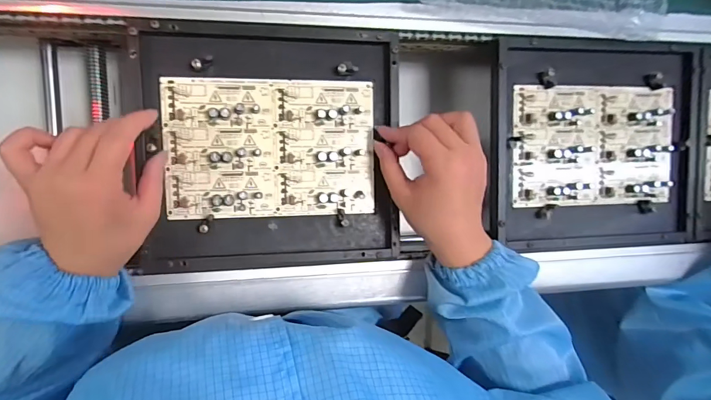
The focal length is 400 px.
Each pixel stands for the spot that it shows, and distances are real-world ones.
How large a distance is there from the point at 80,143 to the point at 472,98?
45.7cm

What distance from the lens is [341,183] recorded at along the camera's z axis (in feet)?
1.36

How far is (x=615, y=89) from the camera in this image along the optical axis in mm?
506

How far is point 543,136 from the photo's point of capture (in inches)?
18.95

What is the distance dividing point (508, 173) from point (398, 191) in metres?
0.14

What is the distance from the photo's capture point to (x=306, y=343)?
0.27m

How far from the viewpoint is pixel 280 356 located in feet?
0.85

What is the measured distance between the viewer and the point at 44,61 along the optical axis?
40.4cm

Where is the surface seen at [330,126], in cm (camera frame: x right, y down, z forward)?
(-2.7, -7.4, 41.2)

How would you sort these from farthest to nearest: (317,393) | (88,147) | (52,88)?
(52,88) > (88,147) > (317,393)

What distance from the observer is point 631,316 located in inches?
22.46

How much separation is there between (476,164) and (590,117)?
0.676ft

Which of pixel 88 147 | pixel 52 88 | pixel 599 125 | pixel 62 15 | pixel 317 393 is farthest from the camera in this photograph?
pixel 599 125

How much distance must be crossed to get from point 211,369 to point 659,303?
0.56 meters

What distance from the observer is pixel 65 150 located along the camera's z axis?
284 mm

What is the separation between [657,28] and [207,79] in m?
0.49

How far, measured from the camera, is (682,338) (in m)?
0.52

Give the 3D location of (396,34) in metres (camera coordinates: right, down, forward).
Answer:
(0.039, -0.169, 0.425)

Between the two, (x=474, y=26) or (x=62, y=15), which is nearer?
(x=62, y=15)

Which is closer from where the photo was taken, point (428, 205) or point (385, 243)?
point (428, 205)

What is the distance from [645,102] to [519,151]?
183mm

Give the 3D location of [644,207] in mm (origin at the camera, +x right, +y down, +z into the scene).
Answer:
(345, 10, 521)
